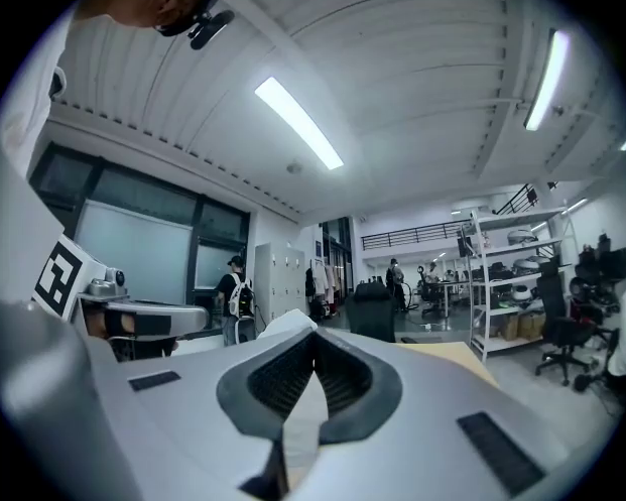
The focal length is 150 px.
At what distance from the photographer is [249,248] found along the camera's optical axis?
8.359 ft

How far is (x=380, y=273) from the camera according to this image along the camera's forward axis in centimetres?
474.4

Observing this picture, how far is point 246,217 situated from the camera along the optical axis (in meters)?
2.78

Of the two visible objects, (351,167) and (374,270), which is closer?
(351,167)

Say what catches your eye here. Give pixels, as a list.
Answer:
- tissue (280, 324)

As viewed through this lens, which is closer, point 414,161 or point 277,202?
point 414,161

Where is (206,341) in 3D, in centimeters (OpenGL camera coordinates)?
(-149.0, -125.3, -168.7)

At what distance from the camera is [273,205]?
9.504 ft

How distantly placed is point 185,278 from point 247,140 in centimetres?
199.7

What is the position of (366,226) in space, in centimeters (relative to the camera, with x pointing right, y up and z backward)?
(177.7, 81.1, -491.3)

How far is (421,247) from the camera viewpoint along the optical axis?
3.94 metres

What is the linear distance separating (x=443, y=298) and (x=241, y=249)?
438.9cm

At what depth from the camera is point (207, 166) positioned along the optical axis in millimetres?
1806

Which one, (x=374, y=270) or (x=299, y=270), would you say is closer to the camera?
(x=299, y=270)

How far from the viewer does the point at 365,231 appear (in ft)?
15.93

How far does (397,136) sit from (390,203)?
1324mm

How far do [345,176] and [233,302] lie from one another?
240.7 cm

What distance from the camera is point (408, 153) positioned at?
5.638 ft
